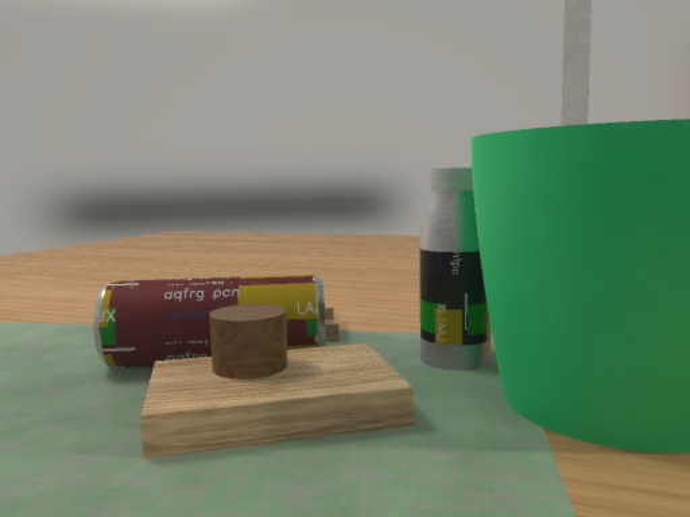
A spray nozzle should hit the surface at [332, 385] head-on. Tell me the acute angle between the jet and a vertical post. 0°
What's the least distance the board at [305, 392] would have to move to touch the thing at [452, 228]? 3.8 cm
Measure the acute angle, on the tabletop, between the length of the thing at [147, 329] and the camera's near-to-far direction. 85°
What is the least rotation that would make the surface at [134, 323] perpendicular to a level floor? 13°
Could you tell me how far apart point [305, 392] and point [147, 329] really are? 12.5 cm
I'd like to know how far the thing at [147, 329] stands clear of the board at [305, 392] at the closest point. 1.7 cm
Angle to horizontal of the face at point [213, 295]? 43°
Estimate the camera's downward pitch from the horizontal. 8°
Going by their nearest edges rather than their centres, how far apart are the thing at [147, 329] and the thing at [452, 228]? 5.9 cm
